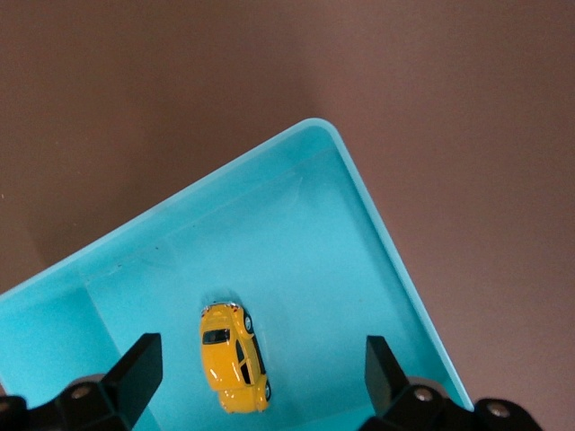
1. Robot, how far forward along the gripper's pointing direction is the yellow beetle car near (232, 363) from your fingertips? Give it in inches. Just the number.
5.0
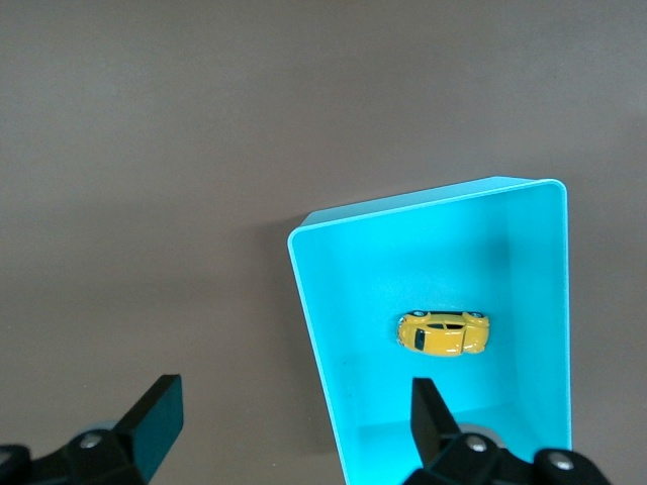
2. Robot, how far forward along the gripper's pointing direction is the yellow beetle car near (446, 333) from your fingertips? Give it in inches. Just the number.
10.6
